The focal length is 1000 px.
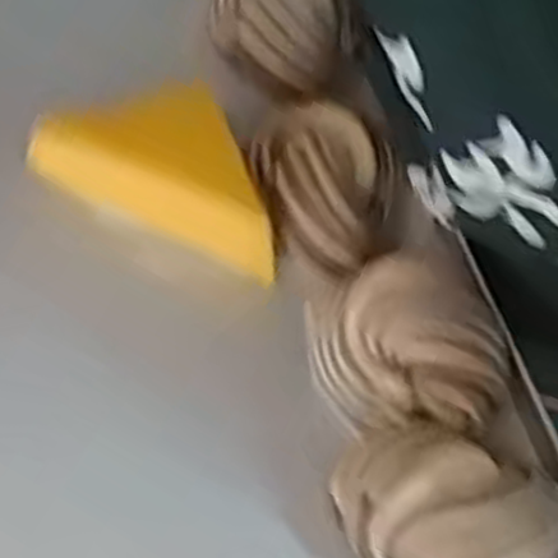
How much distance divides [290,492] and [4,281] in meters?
0.17

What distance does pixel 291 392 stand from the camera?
1.535 feet

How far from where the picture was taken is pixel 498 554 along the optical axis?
0.38 metres

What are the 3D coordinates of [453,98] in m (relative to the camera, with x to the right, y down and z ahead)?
(0.056, -0.057, 0.312)

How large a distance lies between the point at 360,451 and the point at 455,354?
2.20 inches

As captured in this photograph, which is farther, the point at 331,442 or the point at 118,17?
the point at 118,17

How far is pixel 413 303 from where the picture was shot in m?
0.42

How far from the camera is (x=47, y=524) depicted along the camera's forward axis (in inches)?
17.23

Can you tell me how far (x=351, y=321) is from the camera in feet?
1.41

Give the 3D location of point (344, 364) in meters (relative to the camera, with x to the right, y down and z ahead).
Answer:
(0.028, 0.037, 0.432)

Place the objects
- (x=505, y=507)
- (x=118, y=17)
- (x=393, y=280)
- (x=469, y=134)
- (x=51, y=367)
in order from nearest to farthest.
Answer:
1. (x=469, y=134)
2. (x=505, y=507)
3. (x=393, y=280)
4. (x=51, y=367)
5. (x=118, y=17)

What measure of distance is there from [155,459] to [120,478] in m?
0.02

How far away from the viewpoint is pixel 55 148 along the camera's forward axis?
468mm

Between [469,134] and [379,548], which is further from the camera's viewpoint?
[379,548]

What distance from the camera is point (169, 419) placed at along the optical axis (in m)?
0.47

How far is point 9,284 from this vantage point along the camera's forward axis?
485 millimetres

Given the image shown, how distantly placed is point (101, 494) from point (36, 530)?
0.03 m

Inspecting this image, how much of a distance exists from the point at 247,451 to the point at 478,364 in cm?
11.6

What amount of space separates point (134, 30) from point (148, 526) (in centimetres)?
27.4

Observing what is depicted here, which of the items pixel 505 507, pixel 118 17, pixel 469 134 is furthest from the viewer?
pixel 118 17

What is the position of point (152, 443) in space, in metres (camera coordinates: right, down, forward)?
(-0.057, 0.074, 0.460)

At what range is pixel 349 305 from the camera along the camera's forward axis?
17.02 inches

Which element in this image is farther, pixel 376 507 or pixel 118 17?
pixel 118 17
